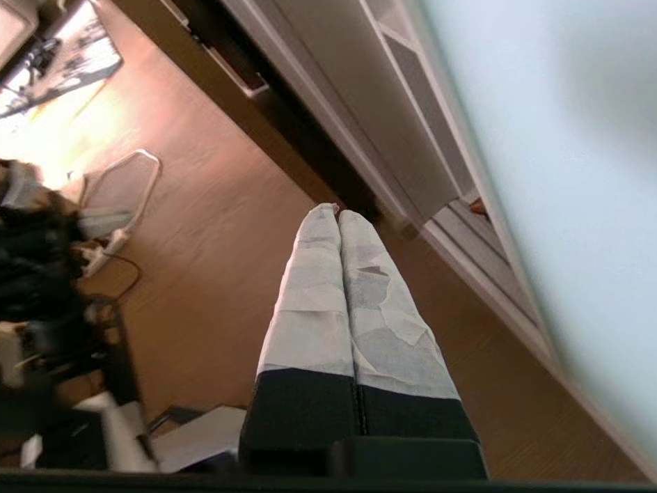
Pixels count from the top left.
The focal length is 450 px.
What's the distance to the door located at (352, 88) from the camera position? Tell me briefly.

Looks like 66.6 centimetres.

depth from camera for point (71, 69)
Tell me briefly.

Close to 244.7 centimetres.

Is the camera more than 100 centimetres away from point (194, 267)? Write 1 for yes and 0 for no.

1

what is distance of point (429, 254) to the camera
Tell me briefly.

Approximately 98.4 centimetres.

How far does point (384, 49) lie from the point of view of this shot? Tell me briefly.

About 63.6 centimetres from the camera.

